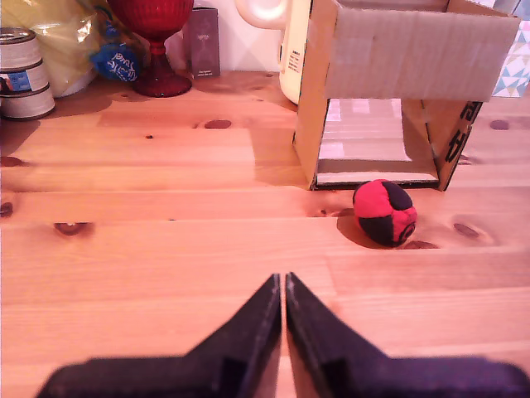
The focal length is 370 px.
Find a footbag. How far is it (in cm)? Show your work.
Pixel: (385, 211)
Edges: (359, 186), (409, 236)
Span in the image = √((409 − 359)² + (236 − 186)²) = 71 px
Actual span ≈ 6.1 cm
Distance from the camera = focal length × actual span / span in the image = 370 × 6.1 / 71 = 31.8 cm
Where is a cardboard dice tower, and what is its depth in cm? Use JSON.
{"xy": [397, 82], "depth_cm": 33.0}
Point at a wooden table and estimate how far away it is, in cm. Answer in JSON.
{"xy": [166, 249], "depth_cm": 32.0}
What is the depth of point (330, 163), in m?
0.408
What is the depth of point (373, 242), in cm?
33.6
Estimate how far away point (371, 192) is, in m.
0.330
